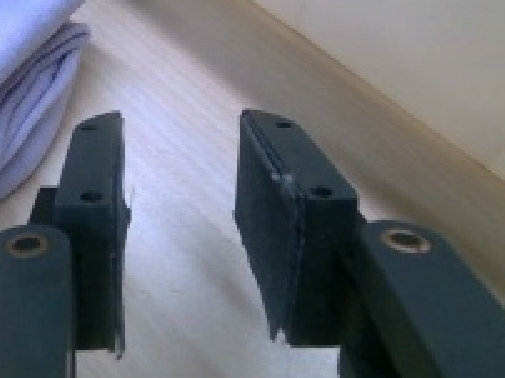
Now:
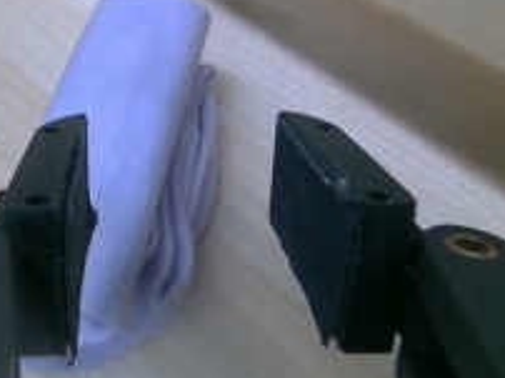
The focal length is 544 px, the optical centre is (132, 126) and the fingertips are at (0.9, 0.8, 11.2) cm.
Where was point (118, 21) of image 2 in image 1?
out of view
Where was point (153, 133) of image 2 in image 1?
[2, 40]
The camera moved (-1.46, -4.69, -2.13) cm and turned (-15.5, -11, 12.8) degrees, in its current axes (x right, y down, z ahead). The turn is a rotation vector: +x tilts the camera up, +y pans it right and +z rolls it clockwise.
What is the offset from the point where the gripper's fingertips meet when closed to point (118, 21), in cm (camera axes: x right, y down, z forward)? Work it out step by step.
In image 1: out of view, so can't triangulate
Depth by eye ≈ 15.0 cm
Right of the camera = (x - centre x) * depth / focal length = (118 - 132) * 15.0 / 544 = -0.4 cm
Down from the camera = (y - centre y) * depth / focal length = (21 - 126) * 15.0 / 544 = -2.9 cm
From the fingertips = (right, down, depth) - fingertips = (-0.4, -2.9, 15.0) - (0.9, 0.8, 11.2) = (-1.3, -3.7, 3.8) cm
Between the fingers? no
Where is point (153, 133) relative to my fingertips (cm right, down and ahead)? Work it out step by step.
In image 1: (2, 40)
Lens distortion: small
With the camera's turn undone = (2, 40) rotated by (15.5, 11, -12.8) degrees = (70, -94)
Parallax in y = -94 - 133 = -227 px
Pixels from centre = -94 - 126 = -220 px
Depth = (focal length * move down - pixels from centre * move ahead) / parallax = (544 * (-4.69) - (-220) * (-2.13)) / (-227) = (-2551.36 - 468.6) / (-227) = -3019.96 / (-227) = 13.3 cm
Right of the camera = (x - centre x) * depth / focal length = (153 - 132) * 13.3 / 544 = 0.5 cm
Down from the camera = (y - centre y) * depth / focal length = (133 - 126) * 13.3 / 544 = 0.2 cm
From the fingertips = (right, down, depth) - fingertips = (0.5, 0.2, 13.3) - (0.9, 0.8, 11.2) = (-0.4, -0.6, 2.1) cm
Between the fingers? no
